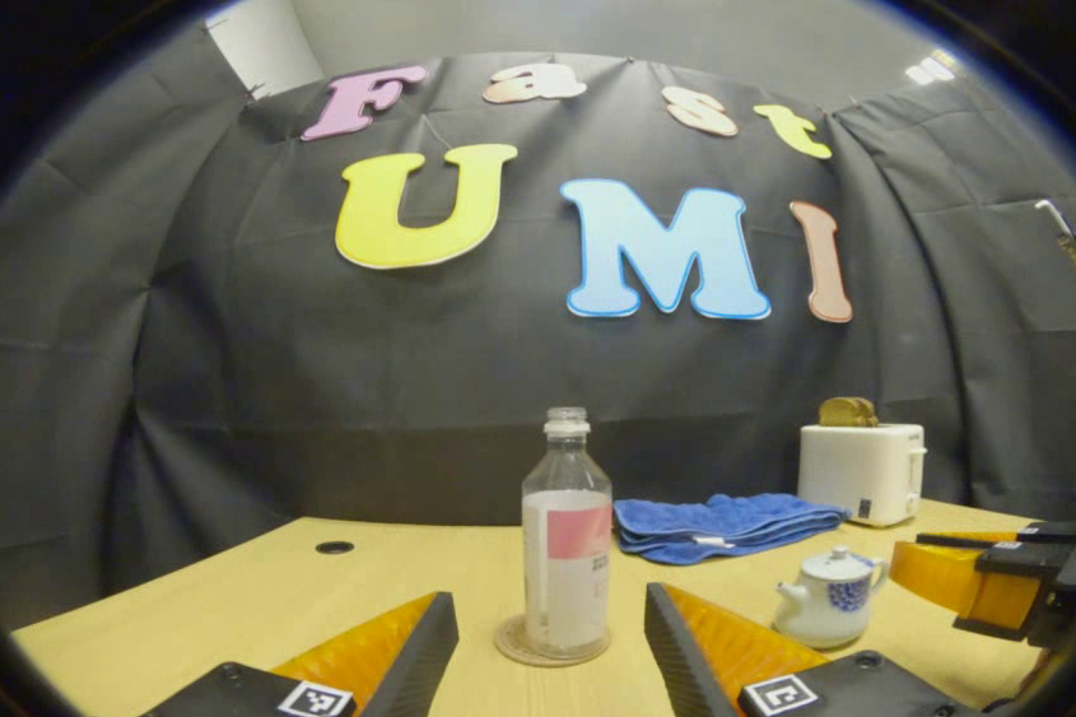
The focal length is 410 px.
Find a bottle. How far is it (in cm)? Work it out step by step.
Position in the image: (564, 488)
Opposite edges: (523, 533), (609, 533)
Size in pixels = 609 - 523 = 86 px
Physical size: about 5.6 cm
Distance from the camera = focal length * physical size / size in pixels = 410 * 5.6 / 86 = 26.7 cm
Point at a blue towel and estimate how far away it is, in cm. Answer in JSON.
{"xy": [676, 532], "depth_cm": 49.4}
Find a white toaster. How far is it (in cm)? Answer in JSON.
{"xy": [858, 459], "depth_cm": 50.7}
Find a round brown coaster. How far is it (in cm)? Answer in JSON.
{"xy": [513, 631], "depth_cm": 30.3}
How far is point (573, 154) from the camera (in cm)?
64.1
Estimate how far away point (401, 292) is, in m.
0.618
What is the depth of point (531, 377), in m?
0.631
